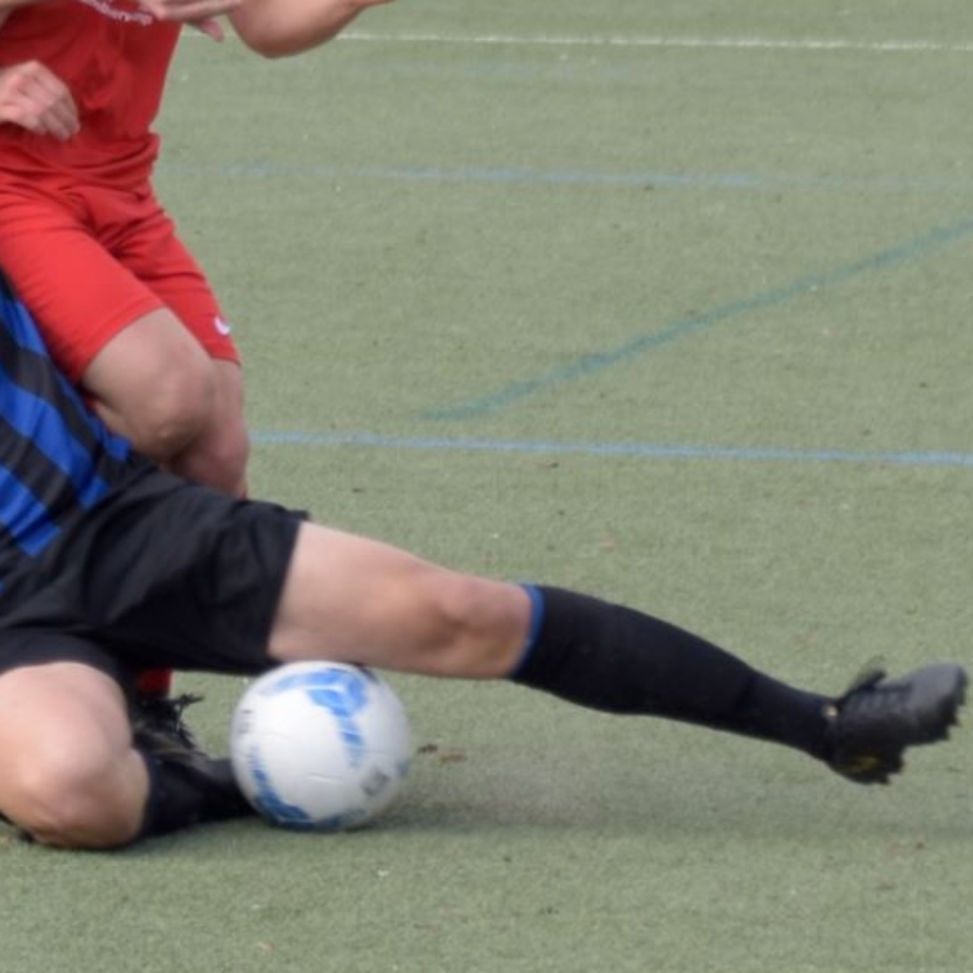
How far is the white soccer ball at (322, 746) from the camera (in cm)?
934.4
